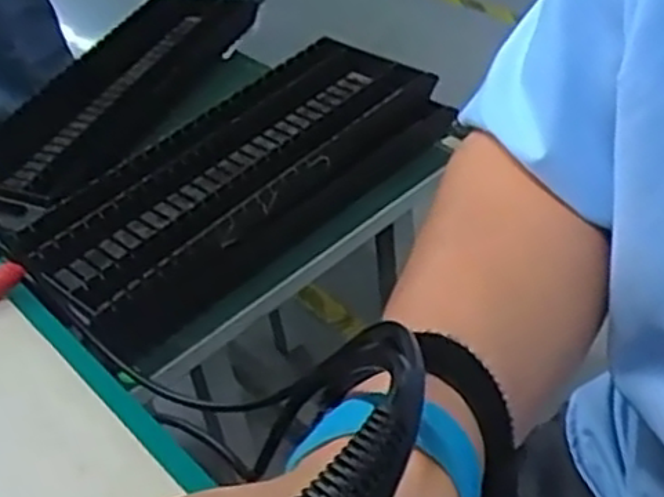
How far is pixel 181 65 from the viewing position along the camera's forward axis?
97.7 centimetres

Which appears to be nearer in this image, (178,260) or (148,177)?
(178,260)

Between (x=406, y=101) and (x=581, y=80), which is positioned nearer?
(x=581, y=80)

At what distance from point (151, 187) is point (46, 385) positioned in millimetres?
451

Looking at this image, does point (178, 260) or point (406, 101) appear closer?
point (178, 260)

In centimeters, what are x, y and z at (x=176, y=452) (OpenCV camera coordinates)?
(-5.1, 6.7, 28.8)

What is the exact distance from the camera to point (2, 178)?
34.78 inches

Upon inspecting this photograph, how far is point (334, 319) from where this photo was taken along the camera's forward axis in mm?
1295

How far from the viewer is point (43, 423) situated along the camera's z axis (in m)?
0.299

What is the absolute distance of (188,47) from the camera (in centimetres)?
98.4

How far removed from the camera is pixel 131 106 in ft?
3.004

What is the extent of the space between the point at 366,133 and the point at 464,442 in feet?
1.922

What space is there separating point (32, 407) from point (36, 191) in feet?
1.764

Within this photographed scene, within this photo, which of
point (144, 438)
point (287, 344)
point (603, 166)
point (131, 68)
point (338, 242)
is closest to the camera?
point (144, 438)

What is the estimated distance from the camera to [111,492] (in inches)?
10.74

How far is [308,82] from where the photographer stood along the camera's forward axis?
85.7 centimetres

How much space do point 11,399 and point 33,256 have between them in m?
0.405

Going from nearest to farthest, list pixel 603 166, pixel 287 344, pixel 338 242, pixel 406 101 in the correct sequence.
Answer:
pixel 603 166, pixel 338 242, pixel 406 101, pixel 287 344

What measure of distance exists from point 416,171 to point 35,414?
0.568 m

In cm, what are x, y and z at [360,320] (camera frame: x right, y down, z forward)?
(4.4, 10.9, 131.7)

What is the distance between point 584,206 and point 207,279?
402mm

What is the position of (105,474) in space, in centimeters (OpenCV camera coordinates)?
(-7.2, 7.2, 27.7)

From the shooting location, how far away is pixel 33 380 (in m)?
0.314
